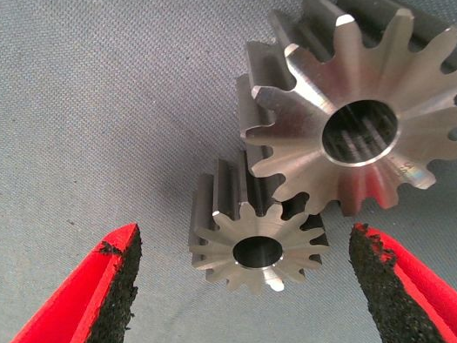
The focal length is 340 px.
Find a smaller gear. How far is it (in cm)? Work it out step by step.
Pixel: (258, 246)
Endpoints: (195, 193), (303, 273)
Size in pixels = sqrt((303 - 195)^2 + (273 - 193)^2) = 134 px
Actual size ≈ 4.1 cm
Depth = focal length * actual size / size in pixels = 340 * 4.1 / 134 = 10.4 cm
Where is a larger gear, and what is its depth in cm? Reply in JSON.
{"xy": [361, 136], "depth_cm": 7.4}
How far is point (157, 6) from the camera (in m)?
0.086
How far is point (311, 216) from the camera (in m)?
0.095
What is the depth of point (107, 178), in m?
0.117
